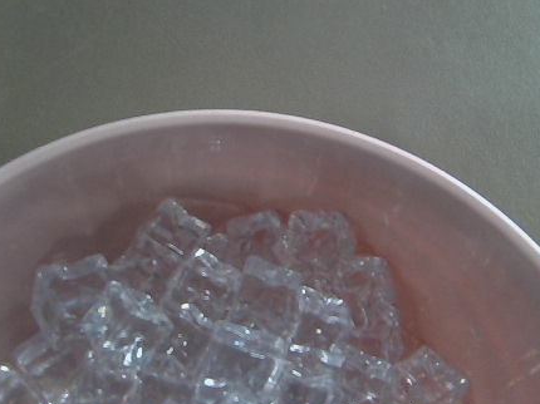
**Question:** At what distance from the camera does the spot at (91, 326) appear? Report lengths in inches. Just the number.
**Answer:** 7.3

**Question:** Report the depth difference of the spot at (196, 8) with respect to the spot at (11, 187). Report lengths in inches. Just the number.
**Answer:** 4.0

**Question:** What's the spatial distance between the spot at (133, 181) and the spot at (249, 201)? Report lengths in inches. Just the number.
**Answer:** 1.6

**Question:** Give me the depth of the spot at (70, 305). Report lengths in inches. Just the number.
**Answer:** 7.4

